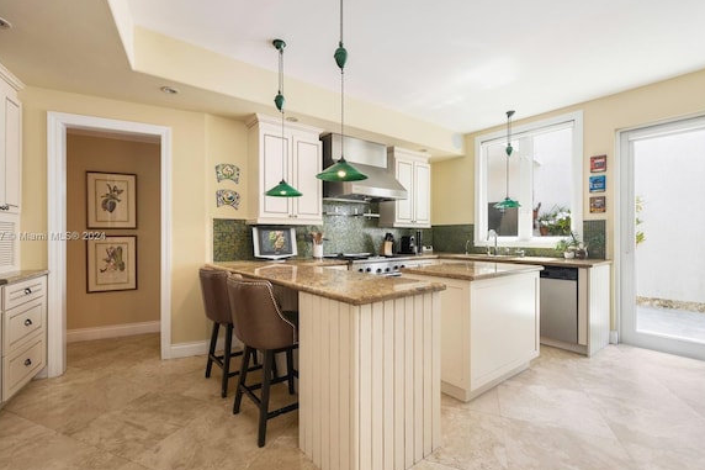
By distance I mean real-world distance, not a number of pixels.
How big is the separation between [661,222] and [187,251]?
501 centimetres

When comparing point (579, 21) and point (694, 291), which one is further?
point (694, 291)

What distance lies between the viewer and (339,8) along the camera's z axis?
2.29m

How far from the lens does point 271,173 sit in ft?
11.3

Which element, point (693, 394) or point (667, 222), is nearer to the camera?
point (693, 394)

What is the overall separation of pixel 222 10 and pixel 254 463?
2.90 m

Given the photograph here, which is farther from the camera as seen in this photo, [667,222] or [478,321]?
[667,222]

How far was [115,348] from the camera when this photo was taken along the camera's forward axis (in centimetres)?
339

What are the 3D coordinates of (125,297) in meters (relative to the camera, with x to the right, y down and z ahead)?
(-2.82, 0.78, 3.90)

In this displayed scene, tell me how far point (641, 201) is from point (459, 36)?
2849 millimetres

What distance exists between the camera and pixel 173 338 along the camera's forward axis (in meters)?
3.17

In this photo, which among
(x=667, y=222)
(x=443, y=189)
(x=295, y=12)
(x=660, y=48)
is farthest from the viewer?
(x=443, y=189)

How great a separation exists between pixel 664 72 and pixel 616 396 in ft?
10.2

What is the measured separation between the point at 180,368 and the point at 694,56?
5436 mm

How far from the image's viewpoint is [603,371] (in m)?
2.96

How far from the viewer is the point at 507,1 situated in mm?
2247

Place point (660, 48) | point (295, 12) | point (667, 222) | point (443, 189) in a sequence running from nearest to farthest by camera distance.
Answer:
point (295, 12) < point (660, 48) < point (667, 222) < point (443, 189)

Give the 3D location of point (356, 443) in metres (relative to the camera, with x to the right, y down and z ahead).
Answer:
(0.02, 0.93, 1.43)

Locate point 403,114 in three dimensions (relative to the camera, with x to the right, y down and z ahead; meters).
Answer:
(0.67, -1.61, 4.36)

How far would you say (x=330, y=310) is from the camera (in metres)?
1.56

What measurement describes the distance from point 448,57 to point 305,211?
6.88 feet

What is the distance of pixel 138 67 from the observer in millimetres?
2438

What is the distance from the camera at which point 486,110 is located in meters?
4.20
